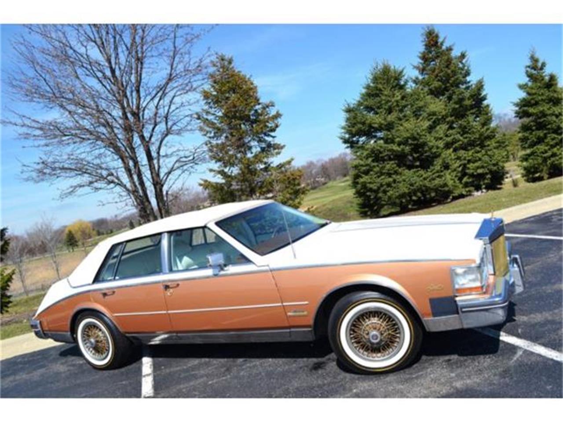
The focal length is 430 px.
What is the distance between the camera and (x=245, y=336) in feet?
13.0

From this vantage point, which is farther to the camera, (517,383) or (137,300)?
(137,300)

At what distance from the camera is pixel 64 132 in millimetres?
9711

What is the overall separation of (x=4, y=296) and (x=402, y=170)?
15515 millimetres

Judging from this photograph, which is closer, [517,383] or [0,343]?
[517,383]

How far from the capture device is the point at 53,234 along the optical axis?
3325cm

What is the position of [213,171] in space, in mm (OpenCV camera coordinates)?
(-3254, -1873, 20641)

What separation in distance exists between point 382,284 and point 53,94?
919cm

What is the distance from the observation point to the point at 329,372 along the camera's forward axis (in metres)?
3.65

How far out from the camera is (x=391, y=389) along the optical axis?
3.20m

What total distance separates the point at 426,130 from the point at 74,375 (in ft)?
55.6

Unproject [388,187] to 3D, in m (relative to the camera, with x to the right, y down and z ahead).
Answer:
(4.56, -1.02, 18.45)

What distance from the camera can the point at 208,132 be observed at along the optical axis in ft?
50.0

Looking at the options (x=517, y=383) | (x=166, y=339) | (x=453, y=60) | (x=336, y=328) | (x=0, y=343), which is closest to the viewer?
(x=517, y=383)

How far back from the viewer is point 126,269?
4.64 meters

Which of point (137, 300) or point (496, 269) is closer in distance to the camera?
point (496, 269)

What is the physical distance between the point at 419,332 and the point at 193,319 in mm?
2066

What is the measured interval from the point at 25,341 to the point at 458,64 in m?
21.6

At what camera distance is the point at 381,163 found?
1850 cm

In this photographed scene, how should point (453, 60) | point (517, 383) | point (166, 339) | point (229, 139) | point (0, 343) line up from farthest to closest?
point (453, 60) → point (229, 139) → point (0, 343) → point (166, 339) → point (517, 383)

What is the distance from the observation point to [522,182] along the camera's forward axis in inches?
874

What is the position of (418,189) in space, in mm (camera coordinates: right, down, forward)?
(5861, -910, 18500)

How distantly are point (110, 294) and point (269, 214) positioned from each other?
1.88 meters
